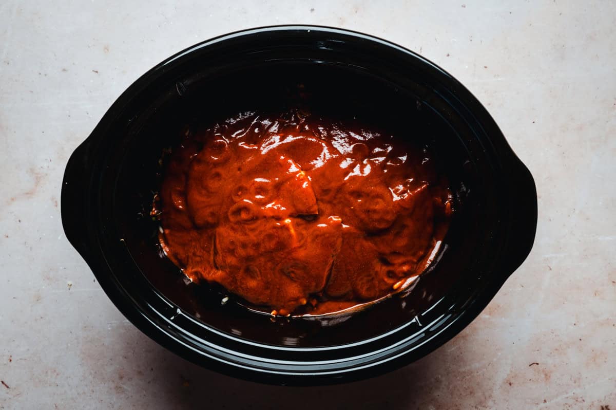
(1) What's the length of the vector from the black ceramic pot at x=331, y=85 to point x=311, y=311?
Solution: 17.6 cm
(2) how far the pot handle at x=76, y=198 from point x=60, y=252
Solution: 11.1 cm
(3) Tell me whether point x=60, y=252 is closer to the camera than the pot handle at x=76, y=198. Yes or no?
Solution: no
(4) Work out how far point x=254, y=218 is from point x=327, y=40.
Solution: 14.3 cm
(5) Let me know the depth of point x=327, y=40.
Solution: 49.9 cm
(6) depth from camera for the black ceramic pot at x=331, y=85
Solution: 53.1 cm
